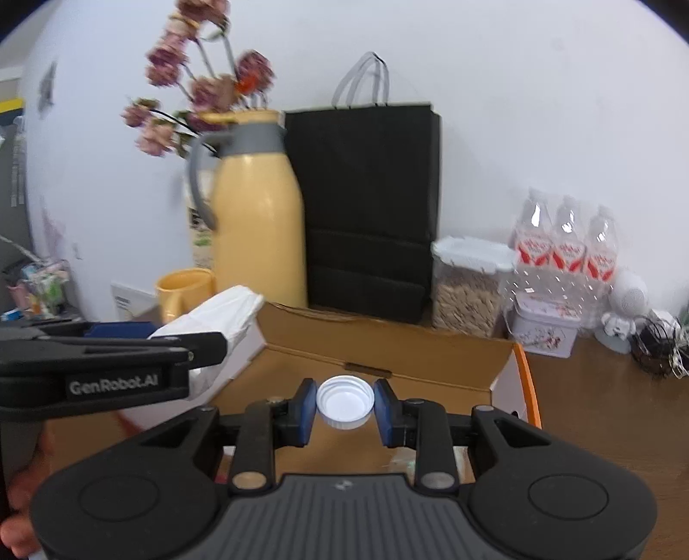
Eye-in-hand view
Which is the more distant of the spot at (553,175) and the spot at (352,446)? Between the spot at (553,175) and the spot at (352,446), the more distant from the lens is the spot at (553,175).
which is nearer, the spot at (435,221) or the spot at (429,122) Out of the spot at (435,221) and the spot at (429,122), closest to the camera is the spot at (429,122).
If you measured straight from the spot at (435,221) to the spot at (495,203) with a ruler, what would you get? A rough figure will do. A straight line from the spot at (435,221) to the spot at (495,203) would be 13 centimetres long.
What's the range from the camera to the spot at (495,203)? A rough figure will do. In this image, the depth of the spot at (495,203) is roughly 48 centimetres.
